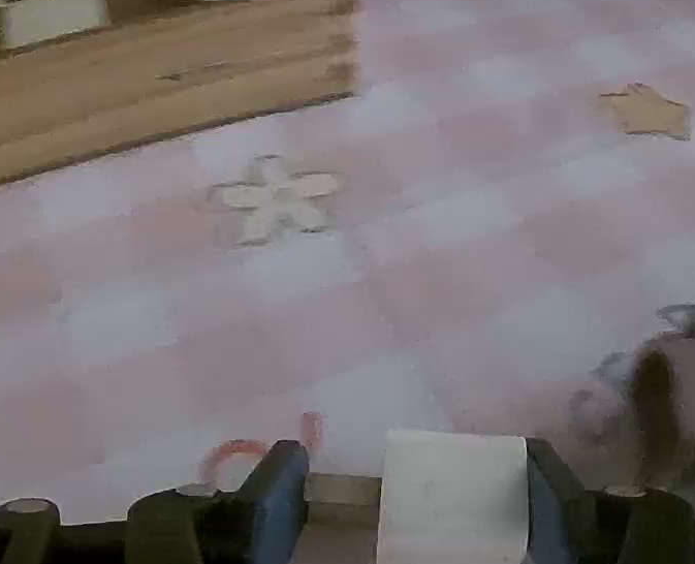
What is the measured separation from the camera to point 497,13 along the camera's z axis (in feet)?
1.014

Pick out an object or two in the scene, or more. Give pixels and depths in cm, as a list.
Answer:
- white plug adapter (452, 505): 13.5 cm
- table (127, 312): 20.1 cm

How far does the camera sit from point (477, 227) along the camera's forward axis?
8.83 inches

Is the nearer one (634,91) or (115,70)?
(115,70)

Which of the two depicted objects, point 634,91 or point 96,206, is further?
point 634,91

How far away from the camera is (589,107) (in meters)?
0.266

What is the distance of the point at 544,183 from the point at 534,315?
5.5 cm

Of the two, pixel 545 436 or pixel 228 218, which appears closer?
pixel 545 436

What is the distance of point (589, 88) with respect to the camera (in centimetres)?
27.5

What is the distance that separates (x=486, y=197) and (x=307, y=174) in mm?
56

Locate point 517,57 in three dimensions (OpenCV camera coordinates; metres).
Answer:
(0.065, -0.087, 0.286)

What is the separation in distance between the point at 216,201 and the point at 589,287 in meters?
0.112

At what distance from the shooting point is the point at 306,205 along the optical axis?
0.749 feet

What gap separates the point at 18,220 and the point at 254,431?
10.5 centimetres

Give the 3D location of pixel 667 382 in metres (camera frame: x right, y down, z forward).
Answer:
(0.068, 0.022, 0.154)

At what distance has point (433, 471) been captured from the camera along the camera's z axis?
13.8 centimetres

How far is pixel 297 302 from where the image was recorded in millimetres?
205

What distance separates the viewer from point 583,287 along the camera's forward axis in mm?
210
